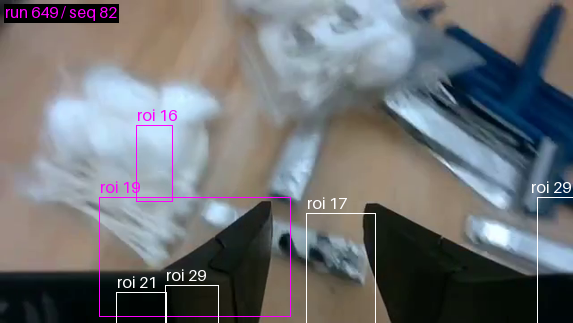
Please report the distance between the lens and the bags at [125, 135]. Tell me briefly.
The depth is 13cm.
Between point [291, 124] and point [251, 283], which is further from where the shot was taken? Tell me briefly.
Point [291, 124] is further.
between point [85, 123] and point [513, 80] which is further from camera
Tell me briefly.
Point [513, 80] is the more distant one.
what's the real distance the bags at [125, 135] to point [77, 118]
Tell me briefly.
My estimate is 2cm.
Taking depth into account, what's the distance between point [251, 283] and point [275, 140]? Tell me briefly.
Estimated: 10cm.
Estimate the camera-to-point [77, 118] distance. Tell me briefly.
13cm from the camera.
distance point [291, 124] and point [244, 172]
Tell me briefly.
Just about 4cm.
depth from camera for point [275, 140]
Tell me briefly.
Its depth is about 16cm.
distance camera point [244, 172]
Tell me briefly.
Approximately 15cm.
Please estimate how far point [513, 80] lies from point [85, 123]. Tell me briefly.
Somewhere around 21cm.
